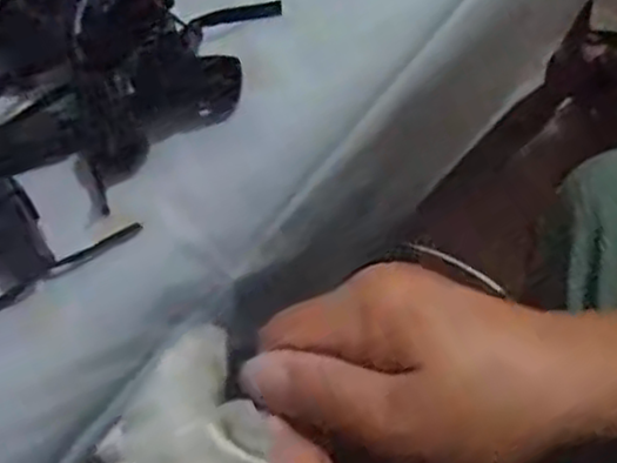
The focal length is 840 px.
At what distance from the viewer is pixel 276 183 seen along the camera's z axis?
36.0 centimetres

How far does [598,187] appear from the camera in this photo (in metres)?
0.447

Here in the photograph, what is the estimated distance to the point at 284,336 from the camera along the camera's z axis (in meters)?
0.271

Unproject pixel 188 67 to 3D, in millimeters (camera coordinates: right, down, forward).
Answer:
(-51, -70, 361)

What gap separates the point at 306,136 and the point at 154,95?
0.217 feet

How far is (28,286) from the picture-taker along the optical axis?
345 millimetres

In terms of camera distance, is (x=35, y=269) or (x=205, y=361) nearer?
(x=205, y=361)

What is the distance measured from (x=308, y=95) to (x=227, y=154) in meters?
0.044

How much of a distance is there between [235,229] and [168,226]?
1.06 inches

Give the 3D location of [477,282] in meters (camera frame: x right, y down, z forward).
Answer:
(0.120, 0.036, 0.590)

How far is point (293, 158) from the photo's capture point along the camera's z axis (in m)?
0.362

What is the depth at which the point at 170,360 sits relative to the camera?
249 mm

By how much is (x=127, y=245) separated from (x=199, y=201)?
33 millimetres

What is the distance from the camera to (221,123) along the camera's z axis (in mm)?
360

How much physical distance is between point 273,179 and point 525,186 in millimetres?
684

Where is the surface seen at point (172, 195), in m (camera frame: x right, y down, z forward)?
(-0.055, -0.015, 0.351)

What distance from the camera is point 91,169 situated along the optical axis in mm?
357

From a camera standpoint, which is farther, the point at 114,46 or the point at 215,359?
the point at 114,46

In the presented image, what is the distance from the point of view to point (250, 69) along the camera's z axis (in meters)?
0.364

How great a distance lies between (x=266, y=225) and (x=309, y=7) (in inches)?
4.04

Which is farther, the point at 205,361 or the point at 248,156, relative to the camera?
the point at 248,156
